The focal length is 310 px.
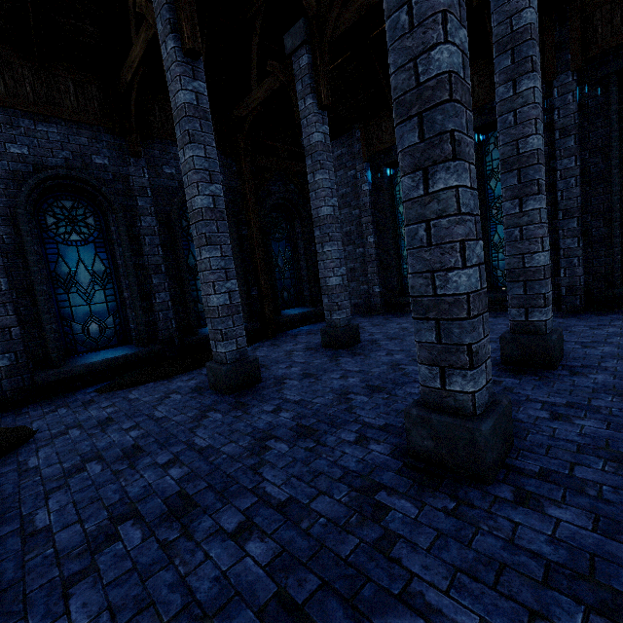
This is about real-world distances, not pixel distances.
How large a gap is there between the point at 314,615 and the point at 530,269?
193 inches

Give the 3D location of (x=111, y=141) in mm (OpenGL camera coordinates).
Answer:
(-4771, 4052, -7430)

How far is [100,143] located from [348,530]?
9.08 m

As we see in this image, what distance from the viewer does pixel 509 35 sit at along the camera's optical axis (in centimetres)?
435

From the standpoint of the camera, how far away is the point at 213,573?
2033 mm

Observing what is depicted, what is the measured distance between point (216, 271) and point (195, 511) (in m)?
3.59

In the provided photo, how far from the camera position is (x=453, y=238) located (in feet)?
7.91

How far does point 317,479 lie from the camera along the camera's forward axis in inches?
112

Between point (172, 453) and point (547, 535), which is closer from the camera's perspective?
point (547, 535)

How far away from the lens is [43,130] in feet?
21.6

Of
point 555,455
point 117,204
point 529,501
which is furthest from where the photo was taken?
point 117,204

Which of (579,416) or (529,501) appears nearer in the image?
(529,501)

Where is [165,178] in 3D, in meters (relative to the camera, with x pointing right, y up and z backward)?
(-3.87, 3.54, -8.29)

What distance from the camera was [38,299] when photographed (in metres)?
6.30

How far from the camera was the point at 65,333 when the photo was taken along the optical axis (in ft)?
23.3

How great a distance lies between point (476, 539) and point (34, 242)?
857 cm

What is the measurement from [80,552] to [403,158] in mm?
3997

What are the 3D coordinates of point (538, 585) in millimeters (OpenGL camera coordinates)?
(1245, -1501, -1706)

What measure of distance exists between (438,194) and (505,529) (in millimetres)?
2413

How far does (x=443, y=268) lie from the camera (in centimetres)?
249

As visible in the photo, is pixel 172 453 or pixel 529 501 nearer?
pixel 529 501

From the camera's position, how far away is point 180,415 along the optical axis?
475 centimetres

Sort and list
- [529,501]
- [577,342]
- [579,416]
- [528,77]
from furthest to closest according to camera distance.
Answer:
[577,342] → [528,77] → [579,416] → [529,501]
